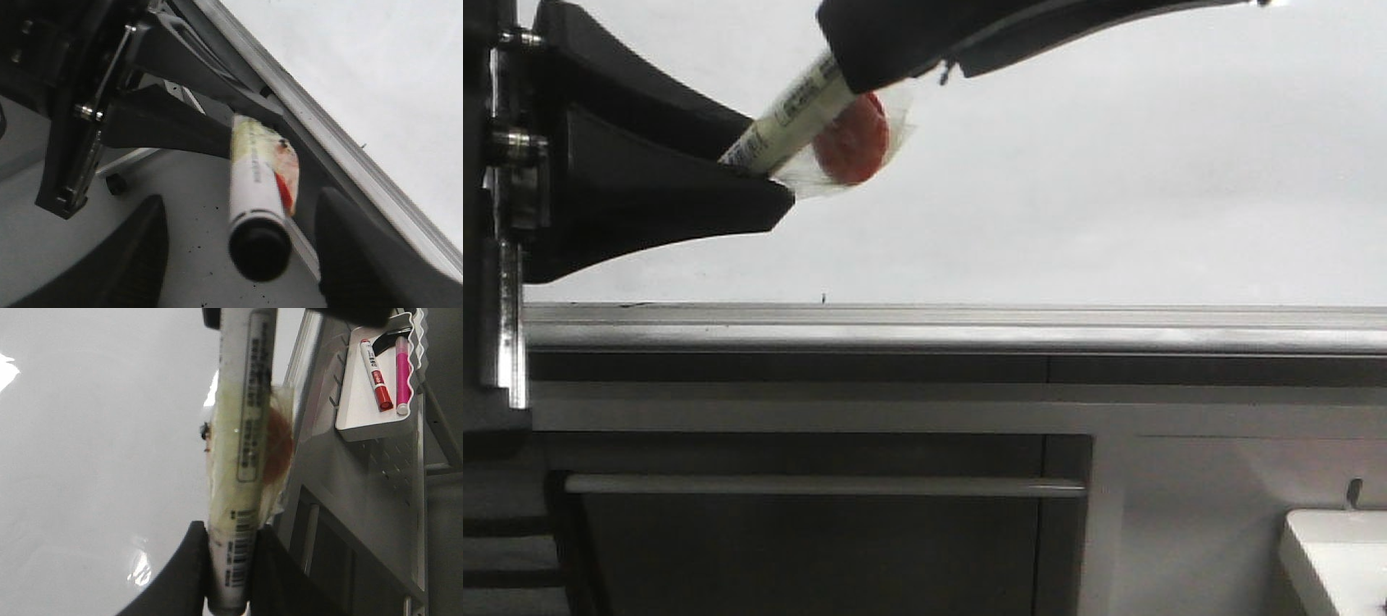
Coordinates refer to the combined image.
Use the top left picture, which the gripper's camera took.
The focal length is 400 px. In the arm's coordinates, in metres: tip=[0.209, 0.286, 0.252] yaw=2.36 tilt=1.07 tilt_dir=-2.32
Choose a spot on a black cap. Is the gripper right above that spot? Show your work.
Black cap: pixel (258, 252)
Going straight down, the gripper lands at: (244, 221)
Offset right in the image ≈ 0.004 m
Offset up in the image ≈ -0.017 m
Image right, in the arm's axes = (cos(yaw), sin(yaw)) = (cos(2.36), sin(2.36)) = (-0.710, 0.704)
Image up, in the arm's axes = (-sin(yaw), cos(yaw)) = (-0.704, -0.710)
Move = offset right × image right + offset up × image up = 0.004 × (-0.710, 0.704) + (-0.017) × (-0.704, -0.710) = (0.009, 0.015) m
New position = tip + move = (0.209, 0.286) + (0.009, 0.015) = (0.218, 0.301) m
Distance to move = √(0.009² + 0.015²) = 0.017 m
Lined up (within 0.02 m)? 0.017 < 0.02, so yes
